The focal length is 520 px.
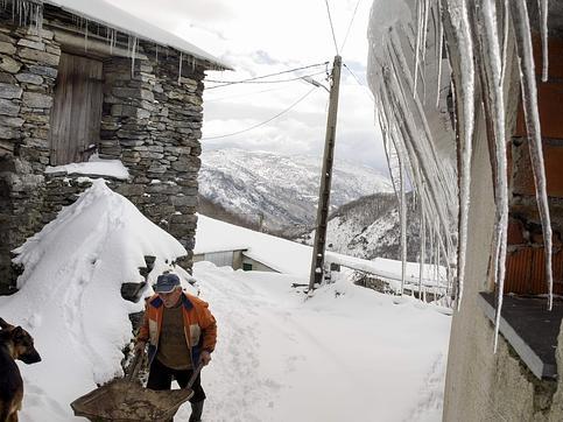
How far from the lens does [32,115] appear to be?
20.3ft

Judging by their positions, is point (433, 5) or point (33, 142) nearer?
point (433, 5)

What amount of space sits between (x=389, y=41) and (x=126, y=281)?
487cm

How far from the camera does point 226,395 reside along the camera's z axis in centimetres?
554

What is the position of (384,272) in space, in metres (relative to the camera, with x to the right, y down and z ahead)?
(2.79, 1.67, 14.04)

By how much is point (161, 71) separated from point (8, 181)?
110 inches

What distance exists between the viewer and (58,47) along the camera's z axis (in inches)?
254

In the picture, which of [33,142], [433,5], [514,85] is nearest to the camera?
[433,5]

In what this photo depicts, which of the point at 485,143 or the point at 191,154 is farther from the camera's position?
the point at 191,154

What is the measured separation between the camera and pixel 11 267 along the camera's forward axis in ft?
20.1

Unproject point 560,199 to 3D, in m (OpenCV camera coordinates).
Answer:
(0.97, -0.04, 1.76)

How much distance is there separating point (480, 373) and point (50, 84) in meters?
6.05

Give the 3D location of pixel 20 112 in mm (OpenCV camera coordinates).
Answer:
(-2958, -1118, 6087)

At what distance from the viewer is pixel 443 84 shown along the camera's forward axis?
203 cm

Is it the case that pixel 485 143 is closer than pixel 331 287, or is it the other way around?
pixel 485 143

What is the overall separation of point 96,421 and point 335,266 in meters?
11.5

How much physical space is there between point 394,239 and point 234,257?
50.9ft

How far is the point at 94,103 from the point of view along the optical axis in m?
7.50

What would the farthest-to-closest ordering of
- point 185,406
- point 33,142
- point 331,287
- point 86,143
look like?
1. point 331,287
2. point 86,143
3. point 33,142
4. point 185,406

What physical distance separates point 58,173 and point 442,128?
18.2ft

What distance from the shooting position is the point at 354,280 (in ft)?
49.8

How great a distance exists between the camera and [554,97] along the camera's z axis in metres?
1.69

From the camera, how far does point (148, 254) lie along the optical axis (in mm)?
6415
